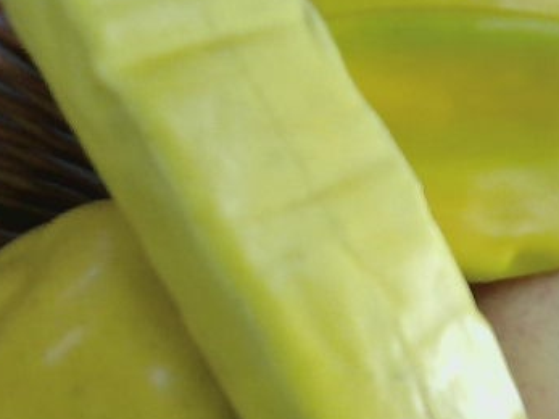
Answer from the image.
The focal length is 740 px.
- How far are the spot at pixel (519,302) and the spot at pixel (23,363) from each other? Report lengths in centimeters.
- 9 centimeters.
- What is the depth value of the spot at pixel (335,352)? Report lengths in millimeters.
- 91 millimeters.
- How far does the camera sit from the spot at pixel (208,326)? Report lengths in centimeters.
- 10 centimeters.
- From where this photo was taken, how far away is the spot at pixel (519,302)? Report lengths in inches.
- 5 inches.
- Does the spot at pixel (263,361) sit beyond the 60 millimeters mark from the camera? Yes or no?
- Yes.
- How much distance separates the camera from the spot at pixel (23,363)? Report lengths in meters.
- 0.11 meters.
